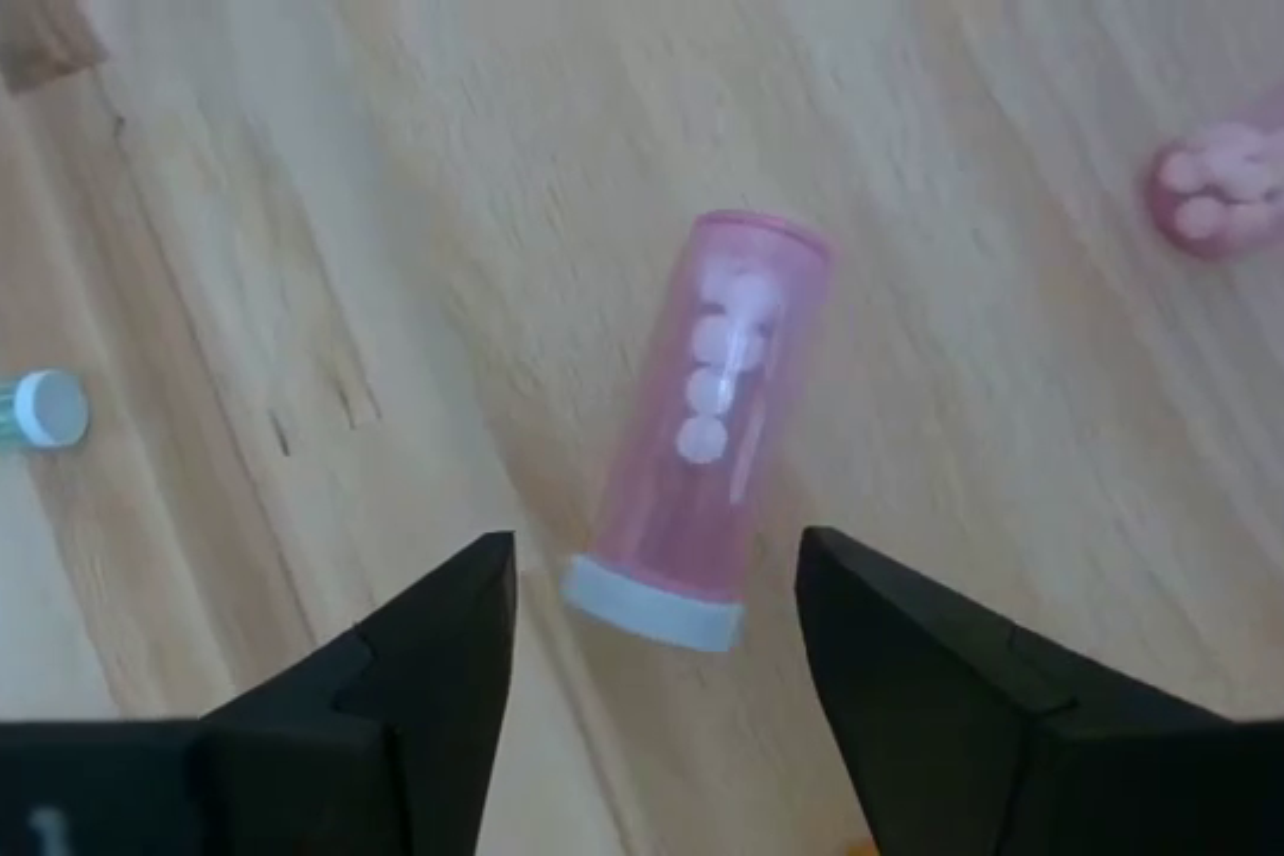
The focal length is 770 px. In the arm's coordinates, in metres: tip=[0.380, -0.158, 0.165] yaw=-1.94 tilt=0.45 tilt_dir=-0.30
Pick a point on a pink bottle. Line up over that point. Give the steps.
Pink bottle: at (659, 574)
Where the gripper would land: (656, 555)
Error right in the image ≈ 0.001 m
Error up in the image ≈ -0.003 m
Image right, in the arm's axes = (cos(yaw), sin(yaw)) = (cos(-1.94), sin(-1.94)) = (-0.361, -0.933)
Image up, in the arm's axes = (-sin(yaw), cos(yaw)) = (0.933, -0.361)
Move = error right × image right + error up × image up = 0.001 × (-0.361, -0.933) + (-0.003) × (0.933, -0.361) = (-0.003, 0.000) m
Goal = tip + move = (0.380, -0.158) + (-0.003, 0.000) = (0.377, -0.158) m
Distance to move = √((-0.003)² + 0.000²) = 0.003 m
Lined up already (within 0.02 m)? 0.003 < 0.02, so yes
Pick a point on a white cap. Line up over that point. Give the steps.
White cap: at (51, 412)
Where the gripper would land: (656, 555)
Error right in the image ≈ -0.202 m
Error up in the image ≈ 0.039 m
Image right, in the arm's axes = (cos(yaw), sin(yaw)) = (cos(-1.94), sin(-1.94)) = (-0.361, -0.933)
Image up, in the arm's axes = (-sin(yaw), cos(yaw)) = (0.933, -0.361)
Move = error right × image right + error up × image up = -0.202 × (-0.361, -0.933) + 0.039 × (0.933, -0.361) = (0.109, 0.174) m
Goal = tip + move = (0.380, -0.158) + (0.109, 0.174) = (0.489, 0.016) m
Distance to move = √(0.109² + 0.174²) = 0.205 m
Lined up already (within 0.02 m)? 0.205 ≥ 0.02, so no
